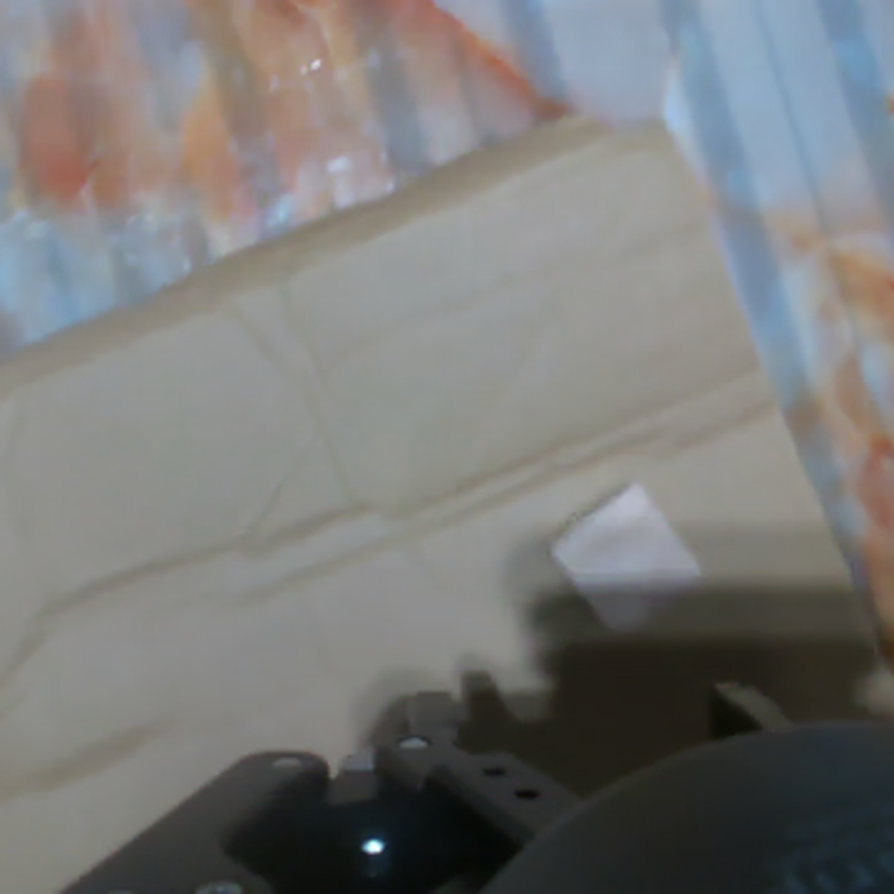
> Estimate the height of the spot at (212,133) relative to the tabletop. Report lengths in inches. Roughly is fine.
0 inches
